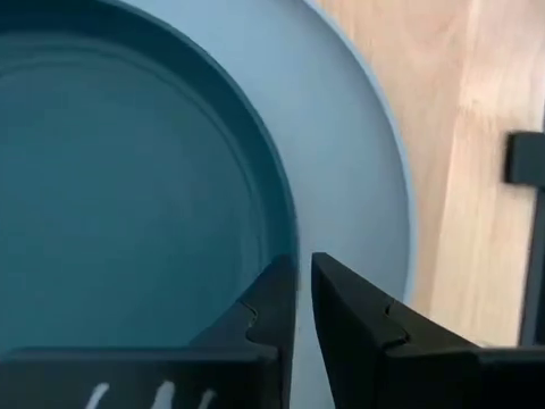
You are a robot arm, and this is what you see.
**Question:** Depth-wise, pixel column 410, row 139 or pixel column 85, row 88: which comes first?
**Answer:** Pixel column 85, row 88.

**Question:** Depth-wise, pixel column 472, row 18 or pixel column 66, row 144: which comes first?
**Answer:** Pixel column 66, row 144.

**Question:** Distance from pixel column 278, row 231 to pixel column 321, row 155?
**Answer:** 4.3 cm.

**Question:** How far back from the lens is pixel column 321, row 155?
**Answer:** 17.3 cm.

